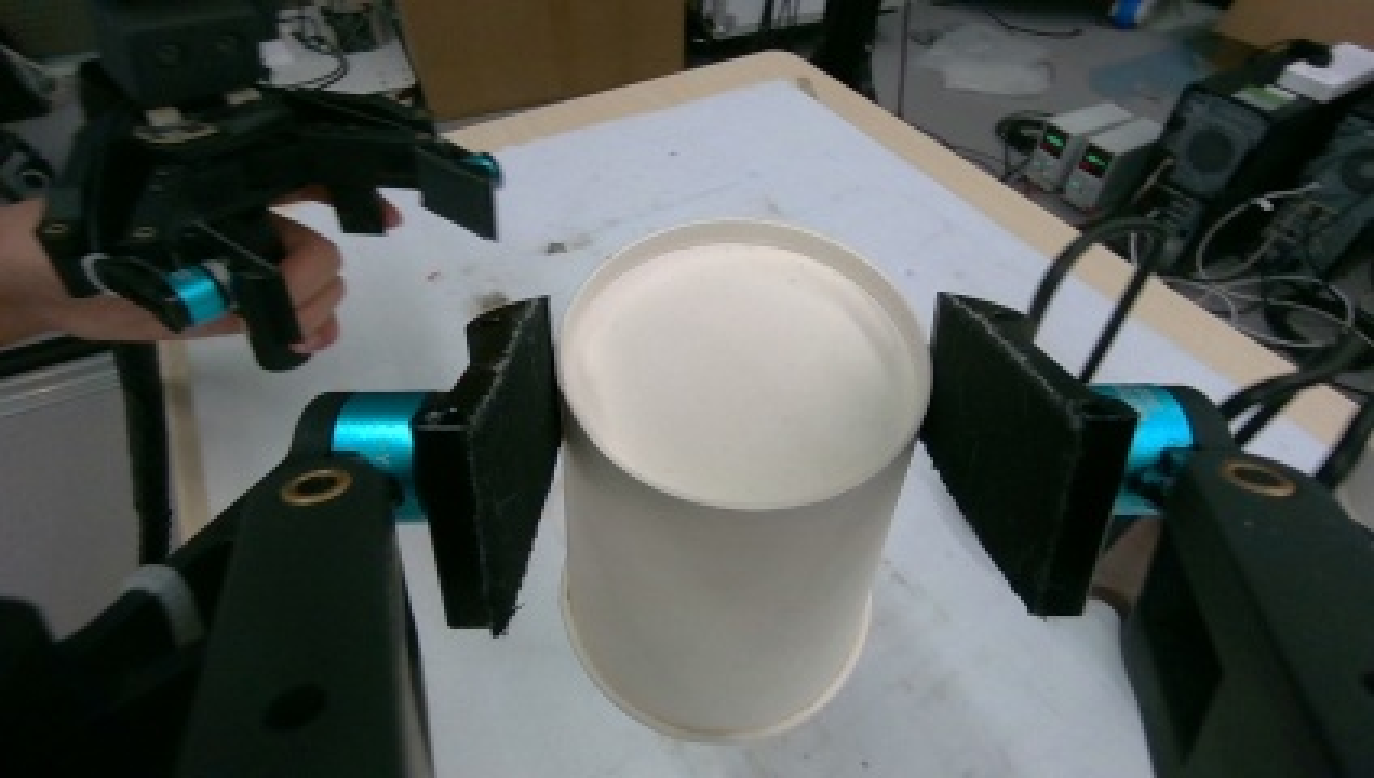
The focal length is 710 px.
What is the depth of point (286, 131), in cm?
24.6
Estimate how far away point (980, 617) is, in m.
0.299
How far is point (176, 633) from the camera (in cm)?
6.7
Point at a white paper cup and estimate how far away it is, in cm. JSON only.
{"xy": [746, 358], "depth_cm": 10.5}
